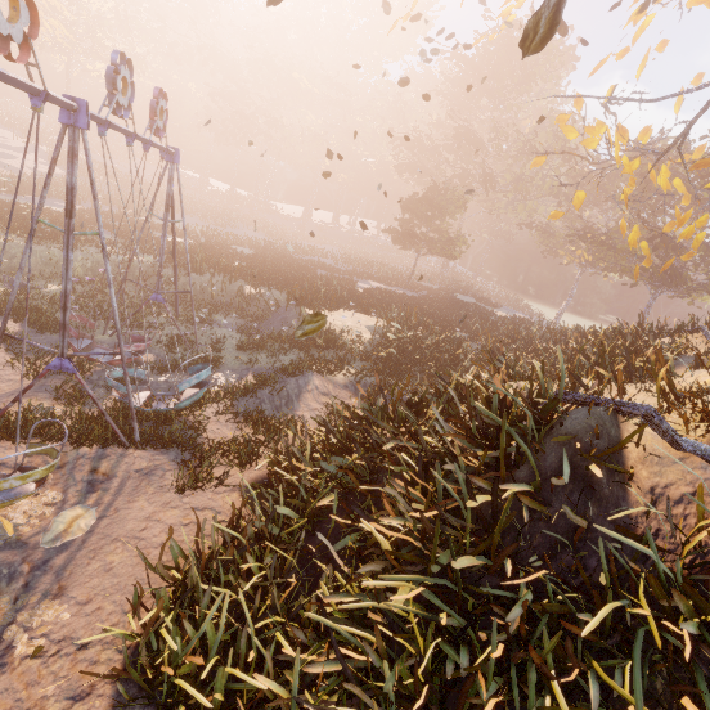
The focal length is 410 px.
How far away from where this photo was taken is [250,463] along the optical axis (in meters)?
8.93

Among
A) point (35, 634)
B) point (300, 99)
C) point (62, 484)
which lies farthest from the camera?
point (300, 99)

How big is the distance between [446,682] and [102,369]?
11.4m

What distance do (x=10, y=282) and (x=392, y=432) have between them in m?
16.6

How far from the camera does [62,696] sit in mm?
4456

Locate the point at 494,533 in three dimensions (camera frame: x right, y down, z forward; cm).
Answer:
(135, 172, 406)

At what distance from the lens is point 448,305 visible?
3185 centimetres

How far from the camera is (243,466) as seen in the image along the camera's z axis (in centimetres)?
847

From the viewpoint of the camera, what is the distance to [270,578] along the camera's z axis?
5758 millimetres

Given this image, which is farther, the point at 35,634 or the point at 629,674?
the point at 35,634

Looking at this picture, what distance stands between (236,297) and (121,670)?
693 inches

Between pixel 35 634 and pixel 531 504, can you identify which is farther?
pixel 35 634

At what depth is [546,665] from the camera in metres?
3.39

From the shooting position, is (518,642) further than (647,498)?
No

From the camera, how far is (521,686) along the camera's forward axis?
3.41 meters

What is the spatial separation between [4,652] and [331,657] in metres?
3.82

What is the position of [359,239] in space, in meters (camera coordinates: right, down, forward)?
(0.77, -22.42, 79.42)

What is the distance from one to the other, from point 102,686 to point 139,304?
49.9ft

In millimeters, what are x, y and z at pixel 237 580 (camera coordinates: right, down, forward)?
(-1752, 3335, 6116)

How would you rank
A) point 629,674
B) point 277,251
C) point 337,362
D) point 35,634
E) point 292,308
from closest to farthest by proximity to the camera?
point 629,674 < point 35,634 < point 337,362 < point 292,308 < point 277,251

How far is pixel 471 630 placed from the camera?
3.97 meters

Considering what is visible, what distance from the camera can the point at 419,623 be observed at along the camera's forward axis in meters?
4.67

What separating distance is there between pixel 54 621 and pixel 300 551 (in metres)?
3.32
